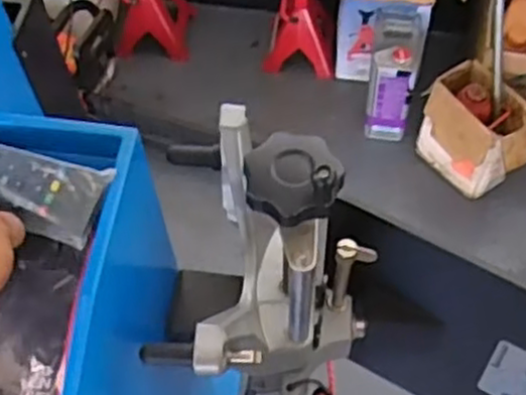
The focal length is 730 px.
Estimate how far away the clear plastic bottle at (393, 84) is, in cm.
167.3
